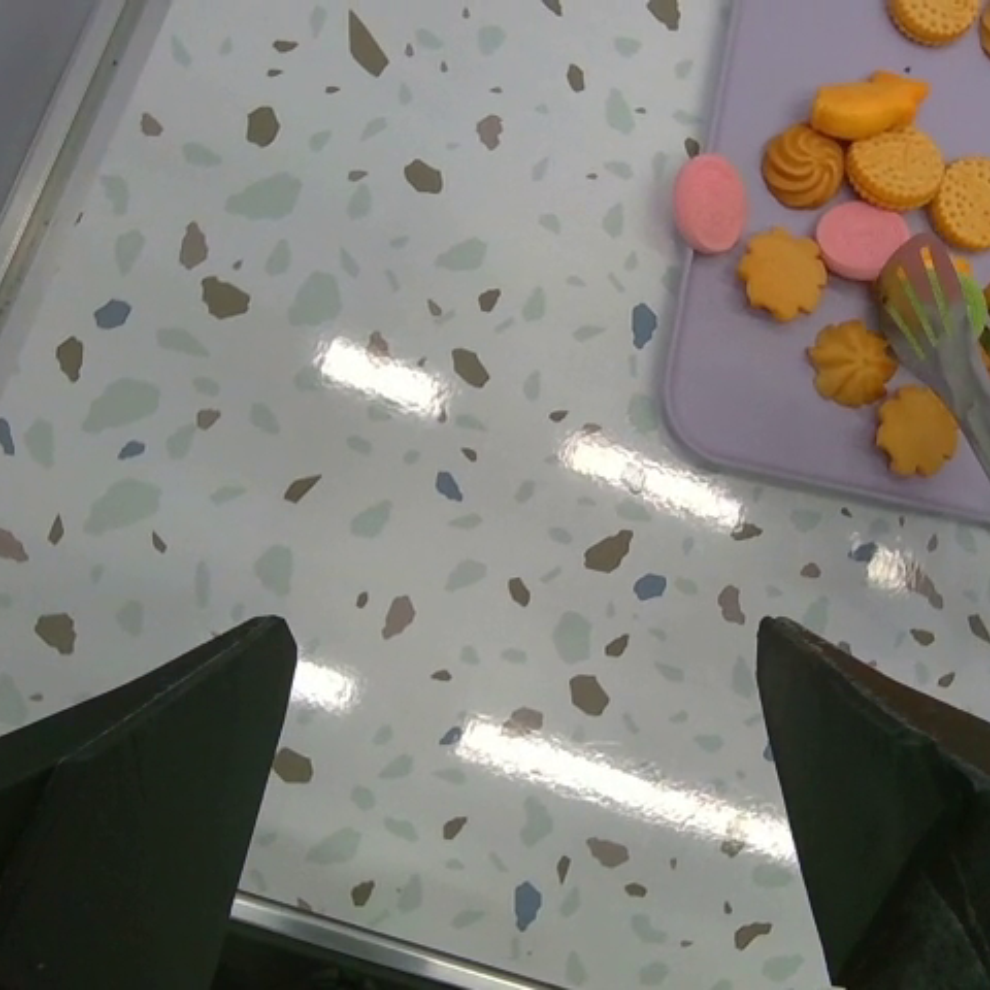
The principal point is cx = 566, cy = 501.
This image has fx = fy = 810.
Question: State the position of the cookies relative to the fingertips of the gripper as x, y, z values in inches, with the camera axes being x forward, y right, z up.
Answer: (9.2, 6.6, 7.2)

